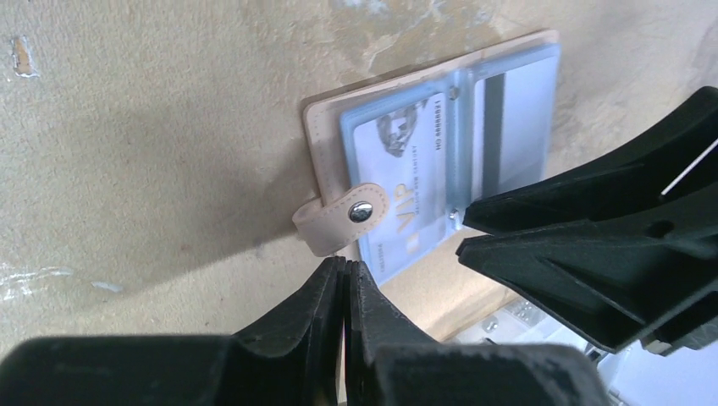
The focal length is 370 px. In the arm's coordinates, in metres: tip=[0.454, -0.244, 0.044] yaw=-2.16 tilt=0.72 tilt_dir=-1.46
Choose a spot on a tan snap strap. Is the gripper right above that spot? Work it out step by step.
Tan snap strap: at (343, 218)
Spot straight below the gripper: (314, 238)
Gap right in the image ≈ 0.001 m
Gap up in the image ≈ 0.020 m
Image right, in the arm's axes = (cos(yaw), sin(yaw)) = (cos(-2.16), sin(-2.16)) = (-0.556, -0.831)
Image up, in the arm's axes = (-sin(yaw), cos(yaw)) = (0.831, -0.556)
Move = gap right * image right + gap up * image up = 0.001 * (-0.556, -0.831) + 0.020 * (0.831, -0.556) = (0.016, -0.012) m
Goal = tip + move = (0.454, -0.244) + (0.016, -0.012) = (0.470, -0.256) m
Length of the move = sqrt(0.016^2 + (-0.012)^2) = 0.02000 m
Lined up (within 0.02 m)? 0.02000 >= 0.02, so no
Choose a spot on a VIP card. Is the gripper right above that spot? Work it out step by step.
VIP card: at (398, 178)
Spot straight below the gripper: (314, 238)
Gap right in the image ≈ 0.038 m
Gap up in the image ≈ 0.026 m
Image right, in the arm's axes = (cos(yaw), sin(yaw)) = (cos(-2.16), sin(-2.16)) = (-0.556, -0.831)
Image up, in the arm's axes = (-sin(yaw), cos(yaw)) = (0.831, -0.556)
Move = gap right * image right + gap up * image up = 0.038 * (-0.556, -0.831) + 0.026 * (0.831, -0.556) = (0.000, -0.046) m
Goal = tip + move = (0.454, -0.244) + (0.000, -0.046) = (0.454, -0.290) m
Length of the move = sqrt(0.000^2 + (-0.046)^2) = 0.046 m
Lined up (within 0.02 m)? 0.046 >= 0.02, so no
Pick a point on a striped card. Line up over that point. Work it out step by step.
Striped card: at (520, 111)
Spot straight below the gripper: (314, 238)
Gap right in the image ≈ 0.113 m
Gap up in the image ≈ 0.053 m
Image right, in the arm's axes = (cos(yaw), sin(yaw)) = (cos(-2.16), sin(-2.16)) = (-0.556, -0.831)
Image up, in the arm's axes = (-sin(yaw), cos(yaw)) = (0.831, -0.556)
Move = gap right * image right + gap up * image up = 0.113 * (-0.556, -0.831) + 0.053 * (0.831, -0.556) = (-0.019, -0.123) m
Goal = tip + move = (0.454, -0.244) + (-0.019, -0.123) = (0.435, -0.367) m
Length of the move = sqrt((-0.019)^2 + (-0.123)^2) = 0.124 m
Lined up already (within 0.02 m)? 0.124 >= 0.02, so no
